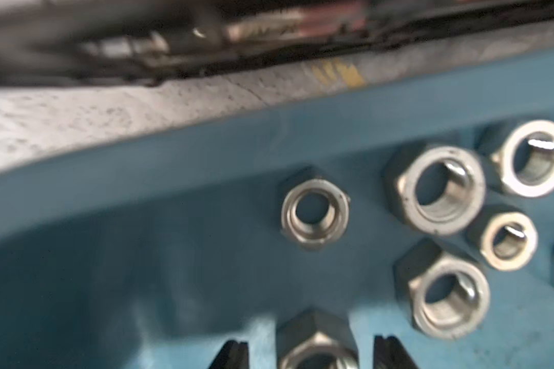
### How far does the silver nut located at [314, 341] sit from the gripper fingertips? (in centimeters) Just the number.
0.3

